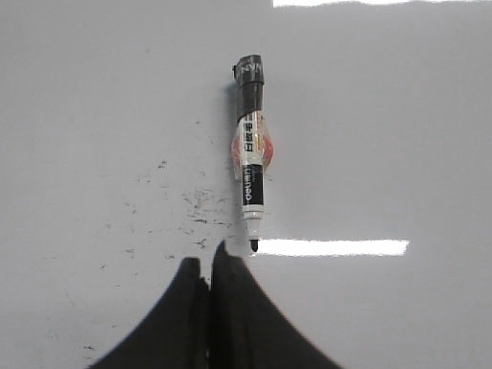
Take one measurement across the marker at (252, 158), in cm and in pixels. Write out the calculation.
Physical size ≈ 13.6 cm
Endpoints: (252, 55), (252, 250)
Size in the image = 250 − 55 = 195 px
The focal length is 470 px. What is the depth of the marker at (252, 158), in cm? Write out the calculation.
Distance = focal length × physical size / size in the image = 470 × 13.6 / 195 = 32.8 cm
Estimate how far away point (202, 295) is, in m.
0.113
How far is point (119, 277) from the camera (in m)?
0.330
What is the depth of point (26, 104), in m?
0.355
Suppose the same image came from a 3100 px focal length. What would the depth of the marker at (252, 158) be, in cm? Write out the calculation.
Distance = focal length × physical size / size in the image = 3100 × 13.6 / 195 = 216.2 cm
